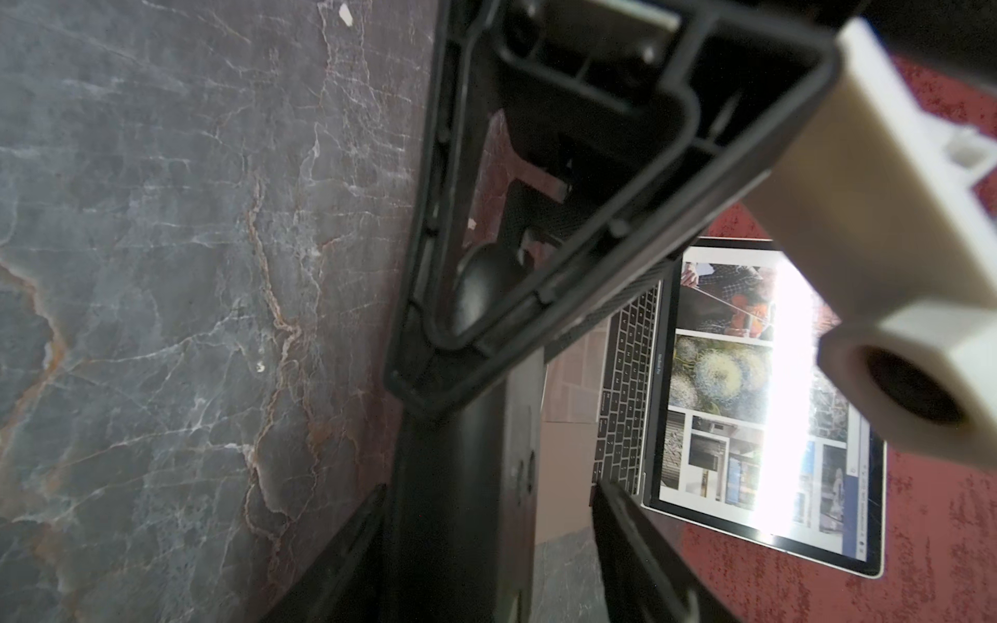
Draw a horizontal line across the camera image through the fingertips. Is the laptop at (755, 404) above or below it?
above
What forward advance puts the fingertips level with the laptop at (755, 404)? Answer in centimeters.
23.4 cm
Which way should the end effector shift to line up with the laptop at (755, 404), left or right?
right
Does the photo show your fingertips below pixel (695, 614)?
no
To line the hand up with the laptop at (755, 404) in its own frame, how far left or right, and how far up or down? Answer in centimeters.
right 28.2 cm, down 17.2 cm
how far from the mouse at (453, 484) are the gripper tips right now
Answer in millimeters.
33 mm
